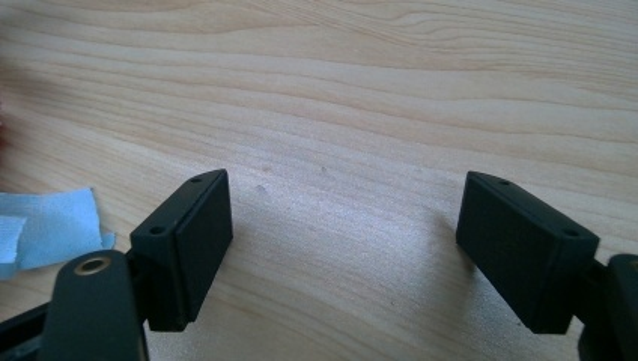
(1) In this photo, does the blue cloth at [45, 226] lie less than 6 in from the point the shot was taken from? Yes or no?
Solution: Yes
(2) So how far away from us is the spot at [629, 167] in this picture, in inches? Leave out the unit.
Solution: 4.4
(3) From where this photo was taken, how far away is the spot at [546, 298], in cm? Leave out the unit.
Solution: 6.4
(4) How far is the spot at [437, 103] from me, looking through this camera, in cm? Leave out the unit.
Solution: 12.6
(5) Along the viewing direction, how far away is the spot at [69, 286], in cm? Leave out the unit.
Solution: 5.3
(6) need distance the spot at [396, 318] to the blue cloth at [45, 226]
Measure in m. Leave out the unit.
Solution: 0.104
